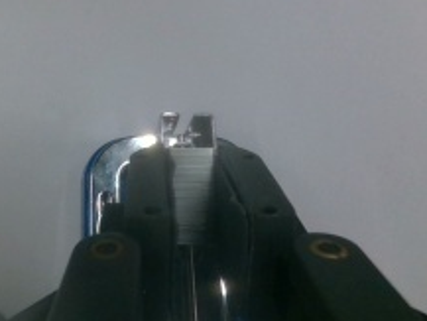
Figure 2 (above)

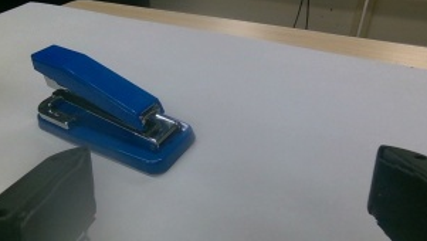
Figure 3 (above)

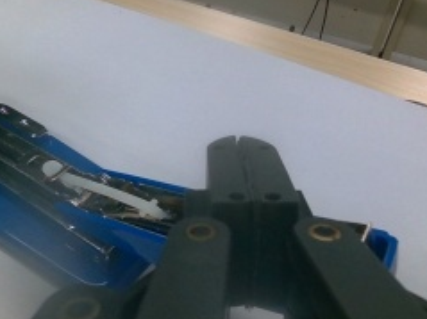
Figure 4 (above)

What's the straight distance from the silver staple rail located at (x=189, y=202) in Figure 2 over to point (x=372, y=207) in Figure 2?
approximately 9.5 cm
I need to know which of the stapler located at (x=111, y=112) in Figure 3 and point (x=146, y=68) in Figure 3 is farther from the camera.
point (x=146, y=68) in Figure 3
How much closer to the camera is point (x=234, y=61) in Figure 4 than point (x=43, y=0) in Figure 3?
58.9 cm
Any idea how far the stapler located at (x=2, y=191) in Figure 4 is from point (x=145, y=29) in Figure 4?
approximately 20.5 cm
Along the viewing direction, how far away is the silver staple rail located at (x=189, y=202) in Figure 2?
approximately 9.5 cm
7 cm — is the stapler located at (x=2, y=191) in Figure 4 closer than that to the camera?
no
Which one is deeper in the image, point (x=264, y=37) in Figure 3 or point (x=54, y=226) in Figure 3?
point (x=264, y=37) in Figure 3
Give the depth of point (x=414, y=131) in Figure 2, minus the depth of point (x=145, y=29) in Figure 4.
-14.1 cm
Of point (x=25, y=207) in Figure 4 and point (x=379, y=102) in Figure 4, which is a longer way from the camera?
point (x=379, y=102) in Figure 4
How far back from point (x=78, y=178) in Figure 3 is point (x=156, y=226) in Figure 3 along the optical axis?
approximately 9.1 cm
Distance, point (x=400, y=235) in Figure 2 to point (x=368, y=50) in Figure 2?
approximately 7.9 cm
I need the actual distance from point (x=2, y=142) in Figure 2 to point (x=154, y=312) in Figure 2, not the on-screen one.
approximately 10.0 cm
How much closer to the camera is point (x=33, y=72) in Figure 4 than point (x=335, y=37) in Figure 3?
14.8 cm
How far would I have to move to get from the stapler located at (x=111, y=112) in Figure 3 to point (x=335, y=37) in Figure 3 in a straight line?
approximately 31.9 cm
